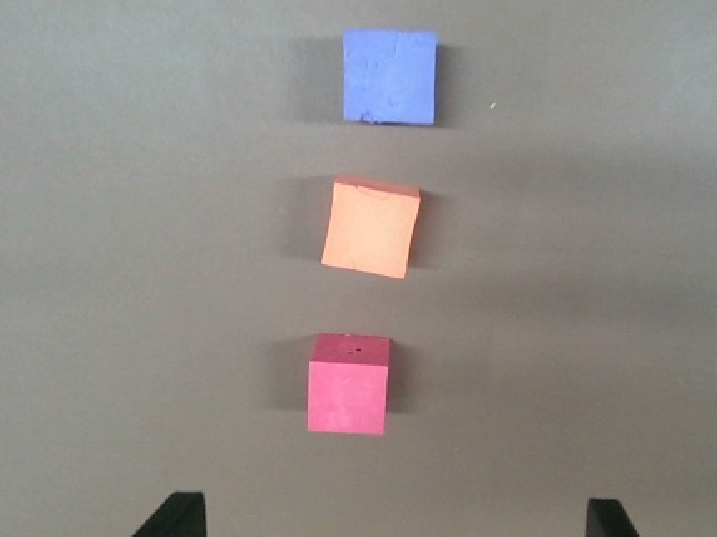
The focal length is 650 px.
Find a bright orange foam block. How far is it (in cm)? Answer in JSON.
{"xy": [375, 213], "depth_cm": 46.0}
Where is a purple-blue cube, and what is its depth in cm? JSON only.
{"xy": [390, 64], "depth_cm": 43.1}
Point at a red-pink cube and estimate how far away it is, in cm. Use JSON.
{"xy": [350, 363], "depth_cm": 49.2}
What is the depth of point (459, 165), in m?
0.51
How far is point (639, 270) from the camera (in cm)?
54.3
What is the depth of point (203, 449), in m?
0.57
